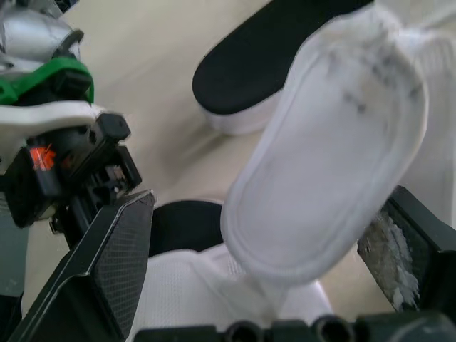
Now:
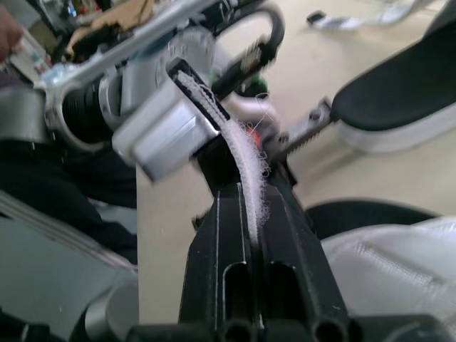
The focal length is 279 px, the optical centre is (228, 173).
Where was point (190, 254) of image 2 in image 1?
on the gripper
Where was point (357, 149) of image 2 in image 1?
[222, 132]
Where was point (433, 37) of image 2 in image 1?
out of view
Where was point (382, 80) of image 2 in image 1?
[248, 42]
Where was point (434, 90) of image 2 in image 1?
[289, 57]
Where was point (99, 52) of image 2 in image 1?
out of view
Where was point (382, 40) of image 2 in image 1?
out of view
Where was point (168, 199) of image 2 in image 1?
hidden
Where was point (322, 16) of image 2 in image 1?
out of view
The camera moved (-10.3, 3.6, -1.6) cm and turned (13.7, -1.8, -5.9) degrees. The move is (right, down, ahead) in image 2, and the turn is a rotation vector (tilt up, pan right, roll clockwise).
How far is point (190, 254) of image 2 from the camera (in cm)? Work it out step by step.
In image 1: it moves with the camera, so can't triangulate
Depth by eye ≈ 6.7 cm
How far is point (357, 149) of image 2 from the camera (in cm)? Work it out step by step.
In image 1: (222, 132)
Lens distortion: small
Corrected for the turn = (222, 132) rotated by (-13.7, 1.8, 5.9) degrees = (232, 199)
Disparity in x = 232 - 357 = -125 px
Pixels from centre = 232 - 228 = 4 px
Depth = (focal length × move right - pixels from centre × move ahead) / disparity = (279 × (-10.3) - 4 × (-1.6)) / (-125) = (-2873.7 - (-6.4)) / (-125) = -2867.3 / (-125) = 22.9 cm
